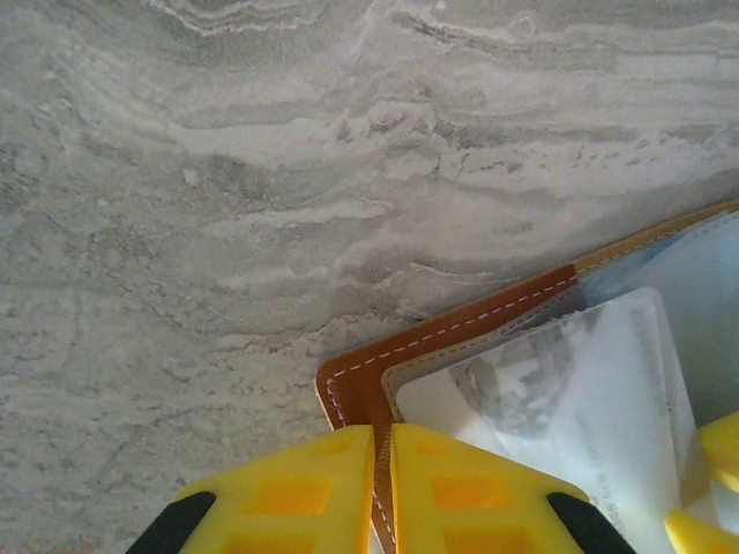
Measured left/right from the fingertips, the card holder at (x=462, y=329) sits 1.6 centimetres to the right.
In the eye-in-hand camera, the up/down gap between the gripper's aim and the card holder at (x=462, y=329) is 2.3 centimetres up.
